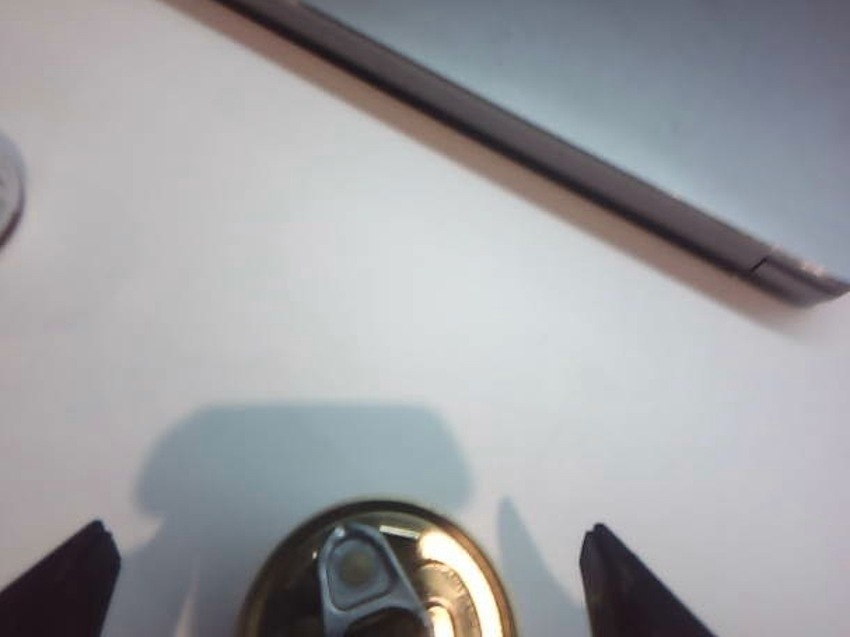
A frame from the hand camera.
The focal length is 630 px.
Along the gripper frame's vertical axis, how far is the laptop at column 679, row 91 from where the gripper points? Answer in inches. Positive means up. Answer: 1.2
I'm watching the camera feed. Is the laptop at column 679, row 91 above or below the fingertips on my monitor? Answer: above
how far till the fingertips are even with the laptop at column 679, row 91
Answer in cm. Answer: 14.9
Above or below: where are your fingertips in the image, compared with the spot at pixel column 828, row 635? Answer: above
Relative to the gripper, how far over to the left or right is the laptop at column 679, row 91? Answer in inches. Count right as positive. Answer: 3.6
